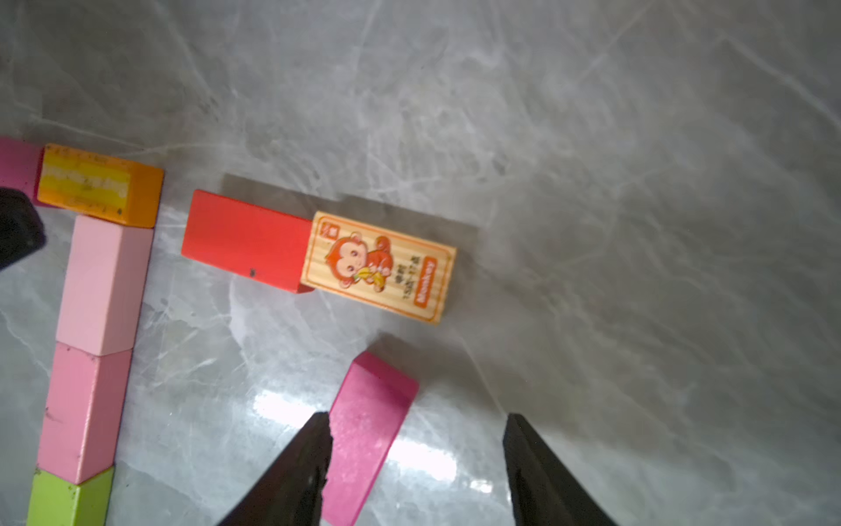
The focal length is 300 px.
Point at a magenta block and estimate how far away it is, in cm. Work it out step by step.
Location: (89, 378)
Edges: (71, 482), (93, 355)
Size in the image = sqrt((93 - 71)^2 + (482 - 355)^2) = 129 px
Actual size: about 5.9 cm
Depth = focal length * actual size / size in the image = 300 * 5.9 / 129 = 13.7 cm
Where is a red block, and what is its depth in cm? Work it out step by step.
Location: (249, 239)
Edges: (243, 275), (262, 207)
Size in the image = sqrt((262 - 243)^2 + (275 - 207)^2) = 71 px
Actual size: about 2.8 cm
Depth = focal length * actual size / size in the image = 300 * 2.8 / 71 = 11.8 cm
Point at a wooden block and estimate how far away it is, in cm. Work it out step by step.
Location: (390, 269)
Edges: (307, 249), (448, 286)
Size in the image = sqrt((448 - 307)^2 + (286 - 249)^2) = 146 px
Actual size: about 5.9 cm
Depth = focal length * actual size / size in the image = 300 * 5.9 / 146 = 12.1 cm
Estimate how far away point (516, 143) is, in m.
0.122
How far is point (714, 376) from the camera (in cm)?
10.9
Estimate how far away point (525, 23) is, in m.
0.122
